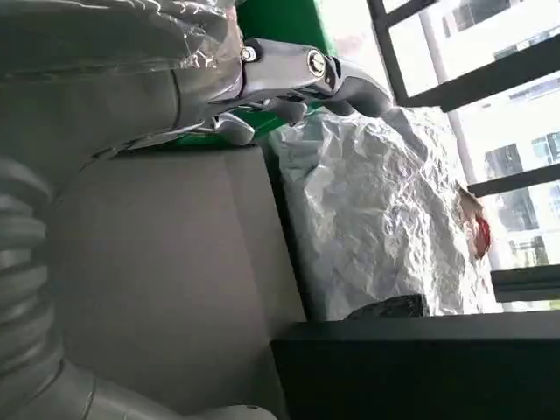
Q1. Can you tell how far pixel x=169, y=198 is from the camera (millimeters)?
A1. 249

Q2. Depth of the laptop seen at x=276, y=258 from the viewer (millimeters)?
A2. can't see any laptop

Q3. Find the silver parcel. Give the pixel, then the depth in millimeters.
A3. x=381, y=220, 359 mm

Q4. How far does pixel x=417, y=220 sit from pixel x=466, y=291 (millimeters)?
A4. 129

